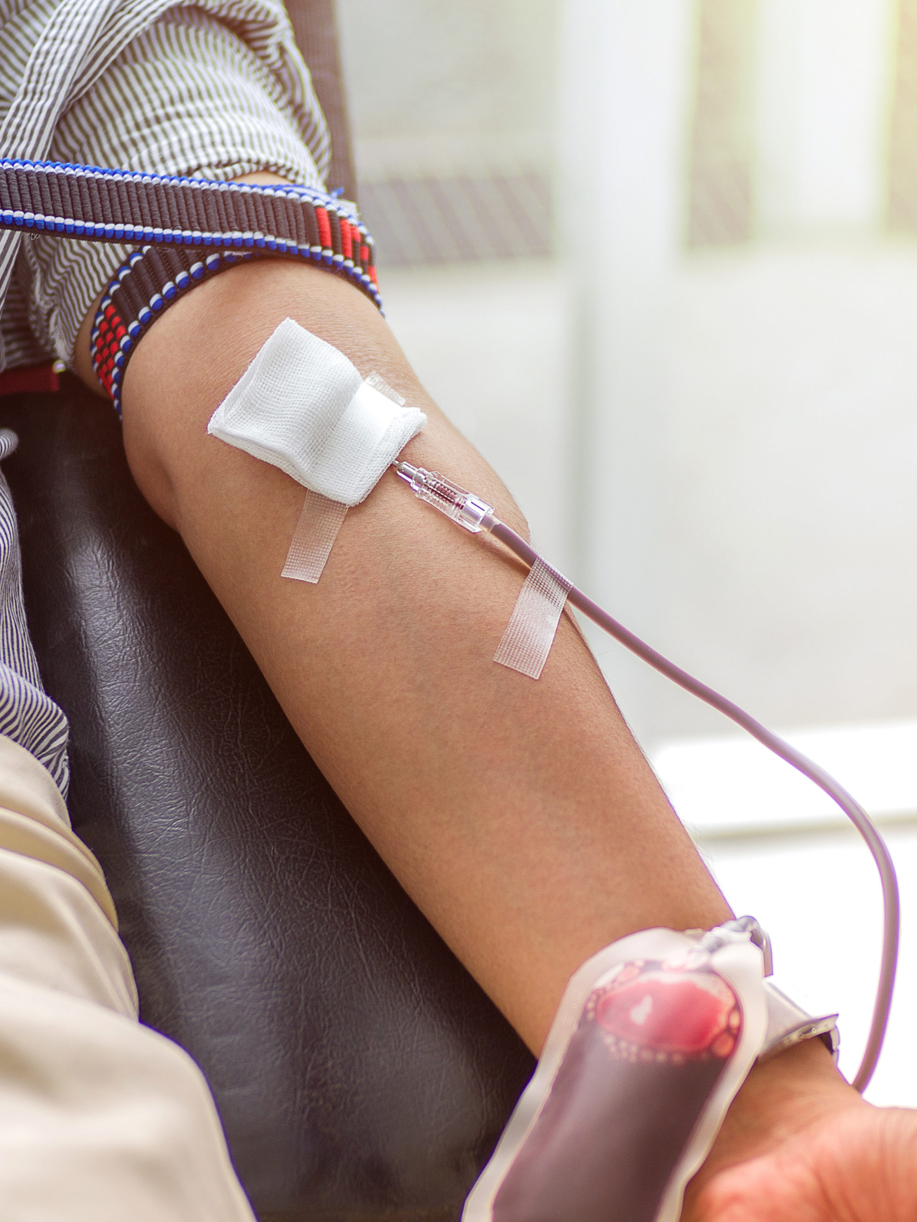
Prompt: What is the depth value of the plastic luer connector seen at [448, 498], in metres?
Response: 0.421 metres.

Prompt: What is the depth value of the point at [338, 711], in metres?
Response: 0.401 metres.

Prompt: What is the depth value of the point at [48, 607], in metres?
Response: 0.464 metres.

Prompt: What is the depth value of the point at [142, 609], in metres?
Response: 0.452 metres.

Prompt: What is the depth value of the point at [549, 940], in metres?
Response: 0.371 metres.

